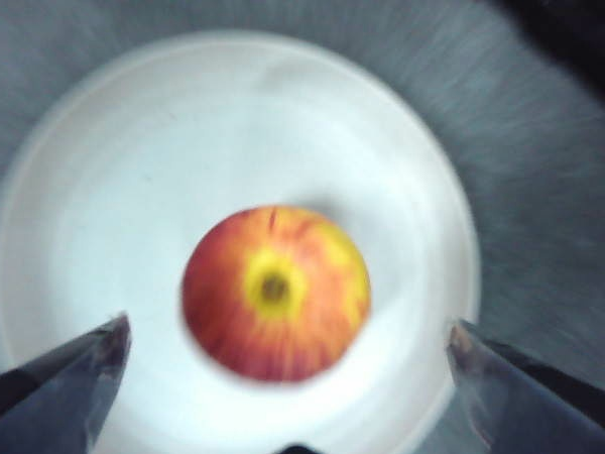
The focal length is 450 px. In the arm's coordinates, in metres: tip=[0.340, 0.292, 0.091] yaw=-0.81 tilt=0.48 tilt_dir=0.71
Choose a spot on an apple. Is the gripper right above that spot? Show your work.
Apple: at (274, 293)
Going straight down, the gripper lands at: (288, 325)
Offset right in the picture: about -0.005 m
Offset up in the picture: about 0.011 m
Picture right, in the arm's axes = (cos(yaw), sin(yaw)) = (cos(-0.81), sin(-0.81)) = (0.689, -0.724)
Picture up, in the arm's axes = (-sin(yaw), cos(yaw)) = (0.724, 0.689)
Move = offset right * picture right + offset up * picture up = -0.005 * (0.689, -0.724) + 0.011 * (0.724, 0.689) = (0.005, 0.011) m
Target = tip + move = (0.340, 0.292) + (0.005, 0.011) = (0.345, 0.303) m
Length of the move = sqrt(0.005^2 + 0.011^2) = 0.012 m
Lined up (within 0.02 m)? 0.012 < 0.02, so yes
